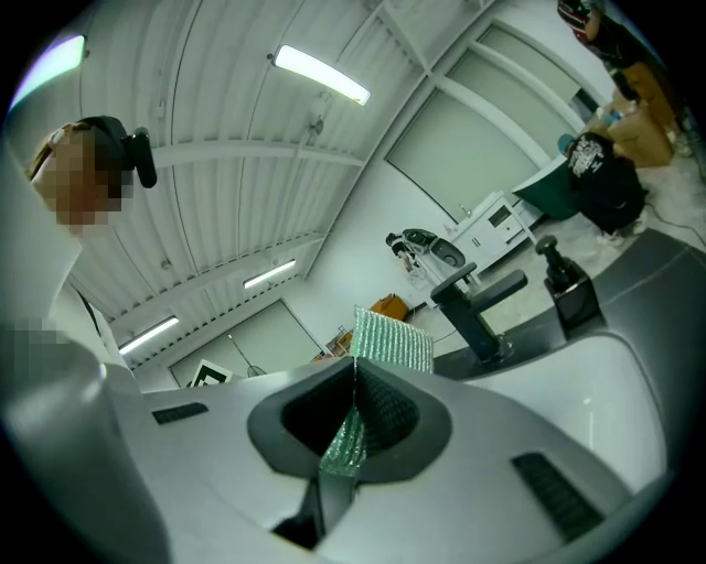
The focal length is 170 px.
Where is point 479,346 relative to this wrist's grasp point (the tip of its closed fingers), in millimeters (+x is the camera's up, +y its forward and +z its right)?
(-75, 149, 246)

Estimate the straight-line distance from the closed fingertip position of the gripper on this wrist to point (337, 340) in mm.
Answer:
4532

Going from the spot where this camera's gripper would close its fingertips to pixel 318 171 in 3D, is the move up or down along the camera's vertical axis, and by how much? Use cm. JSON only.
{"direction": "up", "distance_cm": 171.8}

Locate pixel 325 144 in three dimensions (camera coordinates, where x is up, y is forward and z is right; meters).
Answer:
(1.885, 1.961, -0.367)

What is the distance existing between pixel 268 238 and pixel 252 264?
55.6 centimetres

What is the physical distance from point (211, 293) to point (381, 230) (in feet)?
11.59

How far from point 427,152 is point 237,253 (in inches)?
138.67

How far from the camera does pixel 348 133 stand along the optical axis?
6.588 feet

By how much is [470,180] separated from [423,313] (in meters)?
2.38

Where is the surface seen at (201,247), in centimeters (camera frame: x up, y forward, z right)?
(41.9, 176.7, -202.6)

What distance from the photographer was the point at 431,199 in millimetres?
2427

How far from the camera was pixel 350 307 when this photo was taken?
179.40 inches

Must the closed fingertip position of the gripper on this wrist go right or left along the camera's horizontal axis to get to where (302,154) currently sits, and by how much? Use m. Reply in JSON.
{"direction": "left", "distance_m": 0.574}

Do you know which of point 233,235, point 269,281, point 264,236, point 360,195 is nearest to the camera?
point 233,235

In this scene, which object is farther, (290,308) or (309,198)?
(290,308)

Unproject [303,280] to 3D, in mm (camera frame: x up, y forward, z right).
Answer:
(-63, 5243, -1552)

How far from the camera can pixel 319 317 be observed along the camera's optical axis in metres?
4.85

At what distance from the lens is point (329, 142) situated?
195.8cm

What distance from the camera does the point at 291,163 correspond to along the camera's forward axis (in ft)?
6.10

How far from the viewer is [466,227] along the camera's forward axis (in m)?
1.84

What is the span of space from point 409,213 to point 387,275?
1.35 meters

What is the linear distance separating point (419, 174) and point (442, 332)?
2468 millimetres

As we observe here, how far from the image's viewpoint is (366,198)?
3085mm

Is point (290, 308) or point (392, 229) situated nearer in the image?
point (392, 229)

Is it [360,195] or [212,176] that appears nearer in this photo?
[212,176]

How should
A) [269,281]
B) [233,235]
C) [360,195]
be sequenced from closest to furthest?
1. [233,235]
2. [360,195]
3. [269,281]

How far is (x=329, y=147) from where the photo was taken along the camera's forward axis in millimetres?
2024
